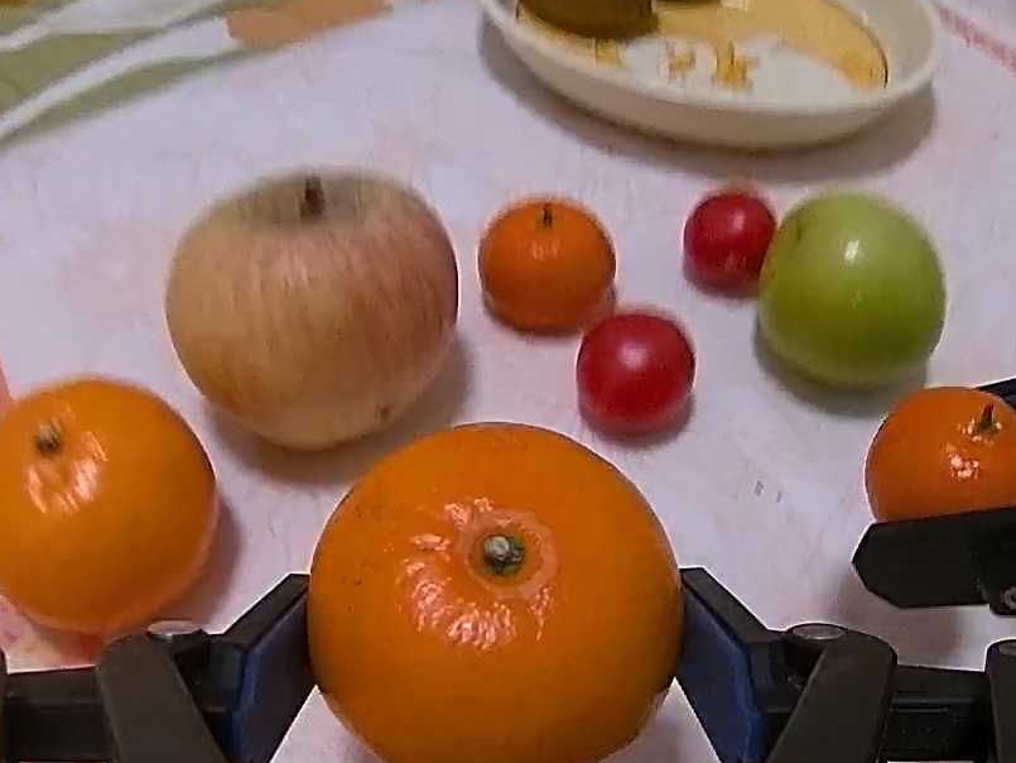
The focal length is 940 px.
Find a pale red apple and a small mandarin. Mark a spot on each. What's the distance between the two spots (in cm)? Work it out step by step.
Pale red apple: pixel (314, 305), depth ≈ 20.2 cm
Small mandarin: pixel (547, 264), depth ≈ 25.6 cm
Difference across the image ≈ 5.5 cm
Depth difference = 25.6 − 20.2 = 5.4 cm
Straight-line distance = √(difference across the image² + depth difference²) = √(5.5² + 5.4²) = 7.7 cm
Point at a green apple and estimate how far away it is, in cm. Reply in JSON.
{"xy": [852, 288], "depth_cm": 23.2}
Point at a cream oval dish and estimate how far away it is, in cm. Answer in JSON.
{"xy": [780, 109], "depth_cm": 29.2}
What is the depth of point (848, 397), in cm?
25.9
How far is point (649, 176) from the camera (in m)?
0.32
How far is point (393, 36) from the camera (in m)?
0.38
